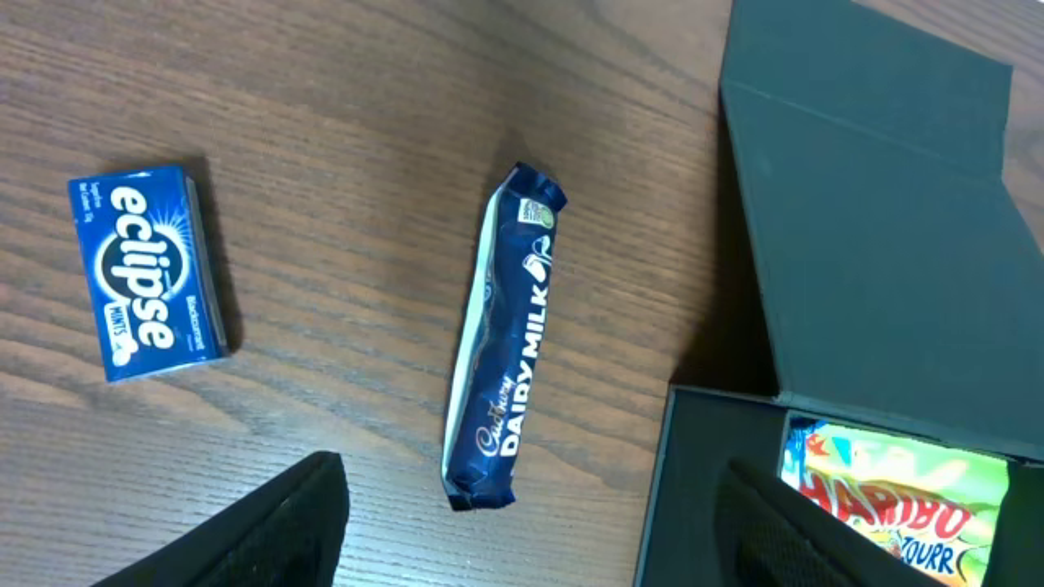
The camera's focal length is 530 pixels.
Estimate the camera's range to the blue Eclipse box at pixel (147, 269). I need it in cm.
~19.5 centimeters.
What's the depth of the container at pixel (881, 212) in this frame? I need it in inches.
~10.5 inches.
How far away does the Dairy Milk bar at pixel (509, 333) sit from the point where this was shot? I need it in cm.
~22.3 centimeters.
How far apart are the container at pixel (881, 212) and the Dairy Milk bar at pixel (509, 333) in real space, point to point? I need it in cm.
~20.1 centimeters.
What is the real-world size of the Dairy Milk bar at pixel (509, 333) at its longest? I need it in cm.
~14.9 centimeters.
